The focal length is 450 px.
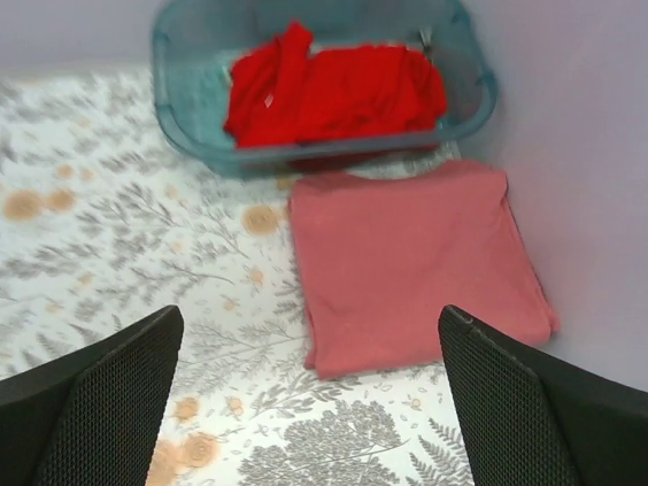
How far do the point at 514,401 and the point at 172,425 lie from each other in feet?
1.274

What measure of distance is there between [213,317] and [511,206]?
1.155 feet

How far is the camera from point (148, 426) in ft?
0.380

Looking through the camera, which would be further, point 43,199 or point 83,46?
point 83,46

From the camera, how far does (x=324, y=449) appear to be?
412mm

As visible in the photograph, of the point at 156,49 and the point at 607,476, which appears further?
the point at 156,49

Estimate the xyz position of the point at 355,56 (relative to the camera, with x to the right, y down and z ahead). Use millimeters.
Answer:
(38, -225, 553)

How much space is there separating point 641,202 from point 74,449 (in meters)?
0.403

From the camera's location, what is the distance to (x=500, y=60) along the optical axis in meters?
0.508

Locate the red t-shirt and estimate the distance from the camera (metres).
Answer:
(337, 92), 0.530 metres

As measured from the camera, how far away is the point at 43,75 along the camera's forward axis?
0.564 meters

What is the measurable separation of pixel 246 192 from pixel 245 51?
0.681 feet

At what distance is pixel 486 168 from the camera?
53.2 centimetres

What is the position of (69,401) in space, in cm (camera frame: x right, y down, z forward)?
(-4.6, 2.9, 7.9)

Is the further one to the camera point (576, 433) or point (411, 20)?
point (411, 20)

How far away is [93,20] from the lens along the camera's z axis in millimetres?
540

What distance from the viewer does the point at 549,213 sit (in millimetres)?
456

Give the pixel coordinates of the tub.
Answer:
[325,5]

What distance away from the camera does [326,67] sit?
55.3 cm
